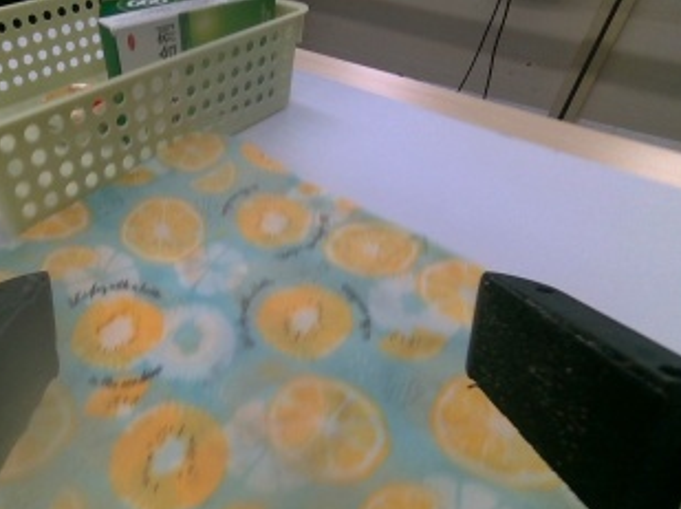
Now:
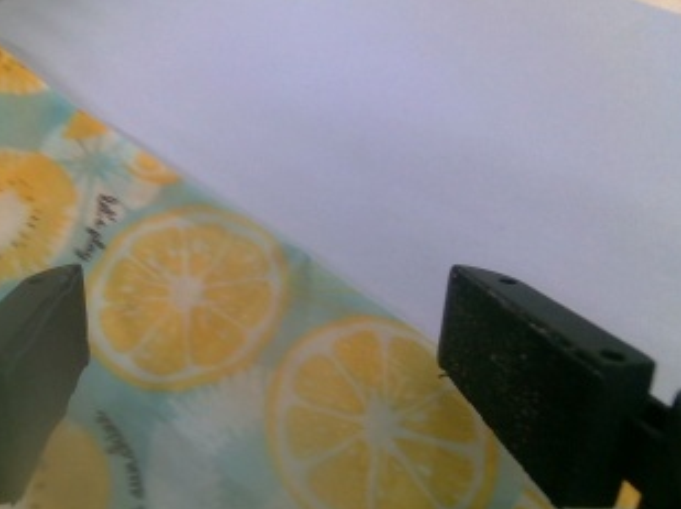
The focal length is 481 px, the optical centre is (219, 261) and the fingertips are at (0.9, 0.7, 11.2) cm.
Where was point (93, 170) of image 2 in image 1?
[316, 205]
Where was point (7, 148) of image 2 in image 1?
[270, 194]
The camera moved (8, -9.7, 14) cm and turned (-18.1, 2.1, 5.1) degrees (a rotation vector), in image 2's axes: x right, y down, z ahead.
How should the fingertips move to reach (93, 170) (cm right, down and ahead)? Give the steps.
In image 1: (316, 205)
Lens distortion: small
With the camera's turn undone = (316, 205) rotated by (18.1, -2.1, -5.1) degrees = (293, 32)
Disparity in x = 293 - 93 = 200 px
Pixels from centre = 293 - 219 = 74 px
Depth = (focal length * move right - pixels from centre * move ahead) / disparity = (481 * 8 - 74 * 14) / 200 = (3848 - 1036) / 200 = 2812 / 200 = 14.1 cm
Right of the camera = (x - centre x) * depth / focal length = (93 - 219) * 14.1 / 481 = -3.7 cm
Down from the camera = (y - centre y) * depth / focal length = (170 - 261) * 14.1 / 481 = -2.7 cm
From the fingertips = (right, down, depth) - fingertips = (-3.7, -2.7, 14.1) - (0.9, 0.7, 11.2) = (-4.6, -3.4, 2.9) cm
Is that point where the fingertips would close? no
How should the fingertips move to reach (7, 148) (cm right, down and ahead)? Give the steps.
In image 1: (270, 194)
Lens distortion: small
With the camera's turn undone = (270, 194) rotated by (18.1, -2.1, -5.1) degrees = (242, 23)
Disparity in x = 242 - 7 = 235 px
Pixels from centre = 242 - 219 = 23 px
Depth = (focal length * move right - pixels from centre * move ahead) / disparity = (481 * 8 - 23 * 14) / 235 = (3848 - 322) / 235 = 3526 / 235 = 15.0 cm
Right of the camera = (x - centre x) * depth / focal length = (7 - 219) * 15.0 / 481 = -6.6 cm
Down from the camera = (y - centre y) * depth / focal length = (148 - 261) * 15.0 / 481 = -3.5 cm
From the fingertips = (right, down, depth) - fingertips = (-6.6, -3.5, 15.0) - (0.9, 0.7, 11.2) = (-7.5, -4.2, 3.8) cm
Is that point where the fingertips would close? no
